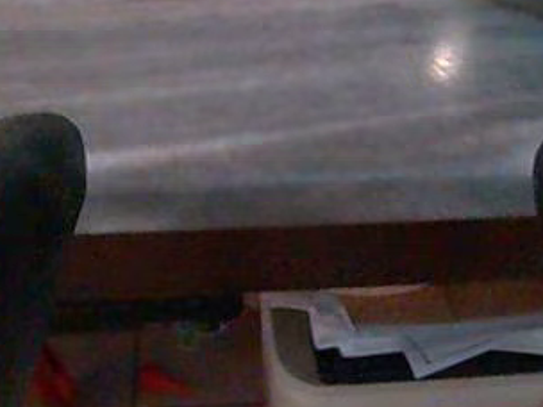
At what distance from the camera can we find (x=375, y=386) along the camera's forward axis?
682mm

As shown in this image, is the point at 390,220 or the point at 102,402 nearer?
the point at 390,220

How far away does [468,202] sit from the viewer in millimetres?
174

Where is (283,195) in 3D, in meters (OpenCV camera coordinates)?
(0.003, -0.002, 0.168)

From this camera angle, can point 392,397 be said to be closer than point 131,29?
No

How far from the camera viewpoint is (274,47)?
0.20m

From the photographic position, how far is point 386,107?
0.606ft

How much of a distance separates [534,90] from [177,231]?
10.3 cm

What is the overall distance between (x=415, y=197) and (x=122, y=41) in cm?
9.2

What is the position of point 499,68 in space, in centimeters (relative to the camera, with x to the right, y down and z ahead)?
(6.4, -3.8, 19.9)

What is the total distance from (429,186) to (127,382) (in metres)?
0.79

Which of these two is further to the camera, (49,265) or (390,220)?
(390,220)

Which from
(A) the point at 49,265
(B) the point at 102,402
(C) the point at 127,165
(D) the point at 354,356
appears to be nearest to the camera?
(A) the point at 49,265

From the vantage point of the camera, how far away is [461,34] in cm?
20.9

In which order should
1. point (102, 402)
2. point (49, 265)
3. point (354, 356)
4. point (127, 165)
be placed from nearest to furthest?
point (49, 265), point (127, 165), point (354, 356), point (102, 402)

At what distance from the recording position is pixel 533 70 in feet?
0.65

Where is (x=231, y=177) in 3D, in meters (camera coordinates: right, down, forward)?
(-0.009, -0.006, 0.166)

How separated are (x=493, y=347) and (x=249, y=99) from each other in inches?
21.73

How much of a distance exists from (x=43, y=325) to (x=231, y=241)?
84 millimetres

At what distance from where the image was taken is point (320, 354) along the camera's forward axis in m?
0.68

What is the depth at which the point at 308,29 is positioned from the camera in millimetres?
208

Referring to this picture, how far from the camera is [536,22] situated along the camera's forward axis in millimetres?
216

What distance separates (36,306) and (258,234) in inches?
3.54
